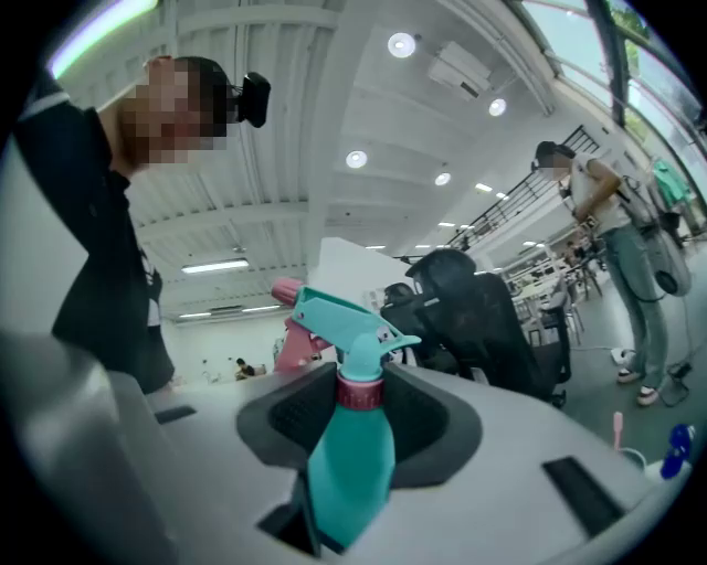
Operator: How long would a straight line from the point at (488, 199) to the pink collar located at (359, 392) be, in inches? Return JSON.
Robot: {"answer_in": 288.5}
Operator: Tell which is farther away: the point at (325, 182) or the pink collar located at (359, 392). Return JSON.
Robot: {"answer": "point at (325, 182)"}
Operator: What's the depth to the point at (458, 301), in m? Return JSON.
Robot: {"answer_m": 0.558}
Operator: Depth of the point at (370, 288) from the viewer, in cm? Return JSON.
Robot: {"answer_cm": 414.2}
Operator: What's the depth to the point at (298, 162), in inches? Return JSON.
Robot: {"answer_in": 58.7}
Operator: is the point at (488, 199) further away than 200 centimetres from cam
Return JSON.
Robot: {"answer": true}
